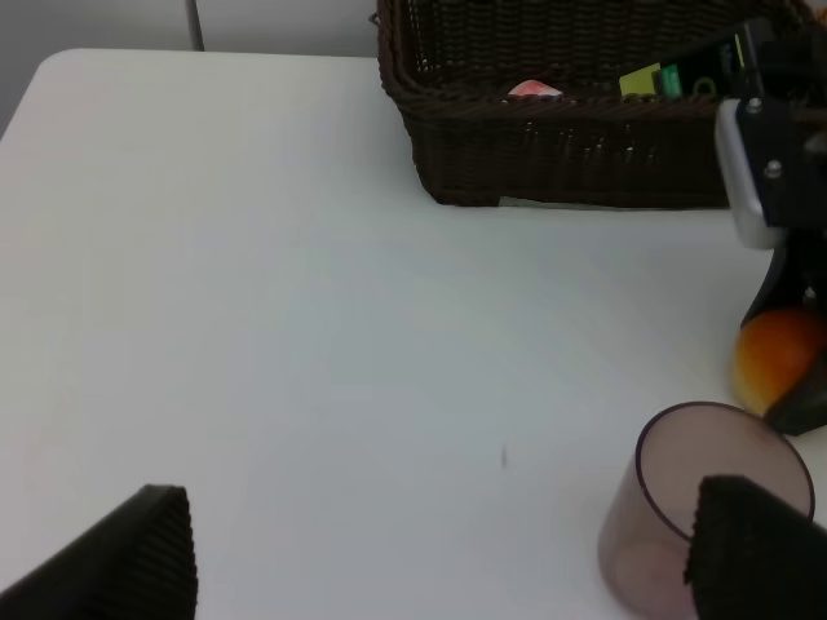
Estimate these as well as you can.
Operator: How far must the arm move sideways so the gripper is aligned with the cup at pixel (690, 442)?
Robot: right by 11.3 centimeters
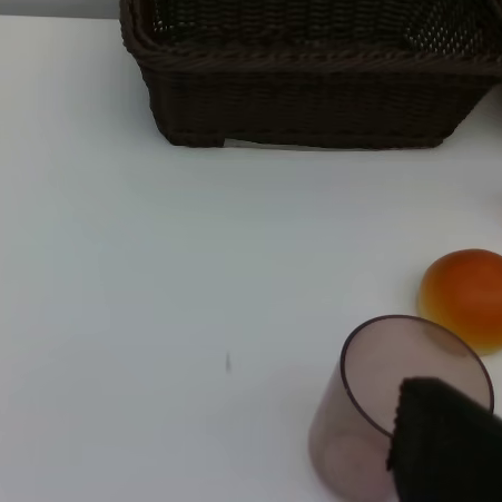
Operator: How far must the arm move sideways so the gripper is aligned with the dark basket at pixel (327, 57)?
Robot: right by 11.5 centimeters
